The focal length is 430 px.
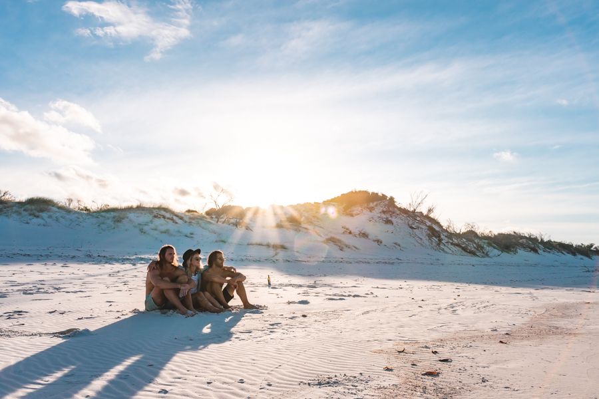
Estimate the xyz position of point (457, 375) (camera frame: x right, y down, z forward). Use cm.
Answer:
(161, 179, 439)

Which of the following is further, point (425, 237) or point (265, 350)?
point (425, 237)

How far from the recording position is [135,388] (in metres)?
3.86

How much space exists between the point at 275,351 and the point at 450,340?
257cm

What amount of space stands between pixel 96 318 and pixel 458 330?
19.2 ft

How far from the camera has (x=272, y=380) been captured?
4.20 m

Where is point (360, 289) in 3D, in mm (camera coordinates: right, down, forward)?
(1805, 2673, 12773)

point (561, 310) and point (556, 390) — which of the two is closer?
point (556, 390)

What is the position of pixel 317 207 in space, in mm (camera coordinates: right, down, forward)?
(1669, 759, 39312)

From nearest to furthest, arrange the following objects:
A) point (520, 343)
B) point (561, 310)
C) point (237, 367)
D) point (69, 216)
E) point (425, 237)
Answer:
1. point (237, 367)
2. point (520, 343)
3. point (561, 310)
4. point (69, 216)
5. point (425, 237)

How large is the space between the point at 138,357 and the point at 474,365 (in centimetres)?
378

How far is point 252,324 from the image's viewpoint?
7027 millimetres

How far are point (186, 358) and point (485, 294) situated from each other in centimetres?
1043

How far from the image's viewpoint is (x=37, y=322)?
6512 mm

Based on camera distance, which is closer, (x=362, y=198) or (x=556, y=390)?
(x=556, y=390)

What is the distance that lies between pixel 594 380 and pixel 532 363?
73cm

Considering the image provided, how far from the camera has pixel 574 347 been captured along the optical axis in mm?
5766

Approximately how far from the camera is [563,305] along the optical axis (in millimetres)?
10586

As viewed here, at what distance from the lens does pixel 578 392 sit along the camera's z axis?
3814 mm

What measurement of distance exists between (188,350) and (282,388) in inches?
69.6

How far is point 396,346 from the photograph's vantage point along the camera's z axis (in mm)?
5688

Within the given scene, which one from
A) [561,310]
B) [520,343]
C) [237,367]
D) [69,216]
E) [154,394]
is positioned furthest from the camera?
[69,216]

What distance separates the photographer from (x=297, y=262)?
20922mm
